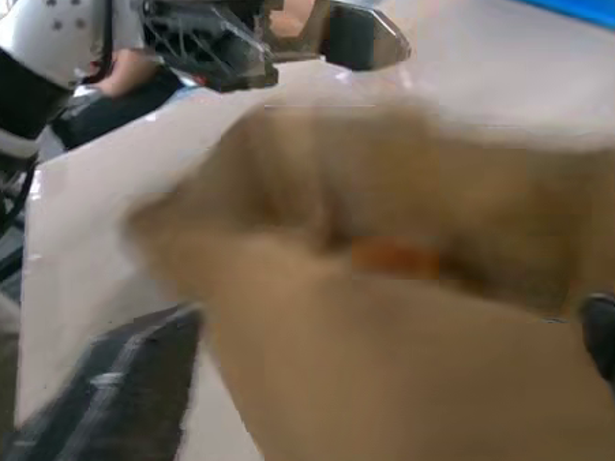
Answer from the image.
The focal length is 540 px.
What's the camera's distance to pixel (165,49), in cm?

29.8

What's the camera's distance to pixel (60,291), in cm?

41.8

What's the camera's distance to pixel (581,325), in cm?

9.9

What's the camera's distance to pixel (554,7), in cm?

51.3

